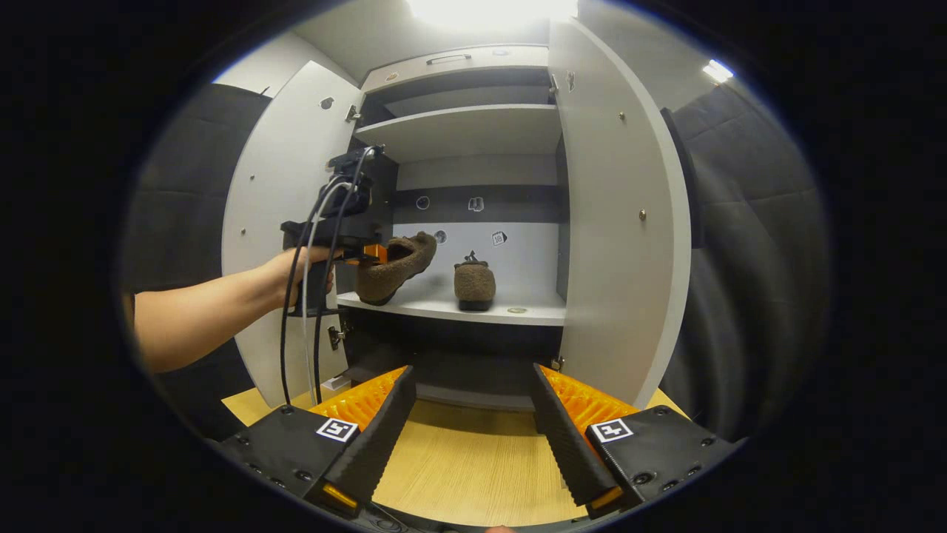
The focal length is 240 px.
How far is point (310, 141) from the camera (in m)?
0.312
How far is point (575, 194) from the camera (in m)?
0.318
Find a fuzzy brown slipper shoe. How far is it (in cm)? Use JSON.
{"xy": [475, 283], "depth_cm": 40.1}
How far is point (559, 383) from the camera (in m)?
0.116
